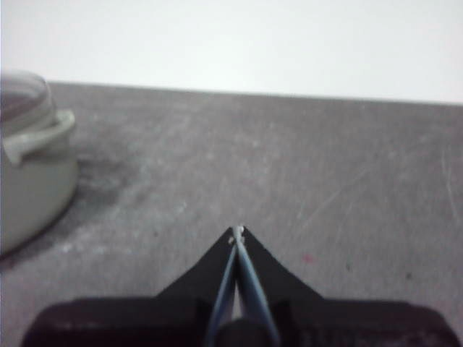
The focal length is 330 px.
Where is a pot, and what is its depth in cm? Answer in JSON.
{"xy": [39, 164], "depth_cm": 30.7}
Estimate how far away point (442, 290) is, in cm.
28.4
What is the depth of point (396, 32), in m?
0.66
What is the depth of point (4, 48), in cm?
85.4
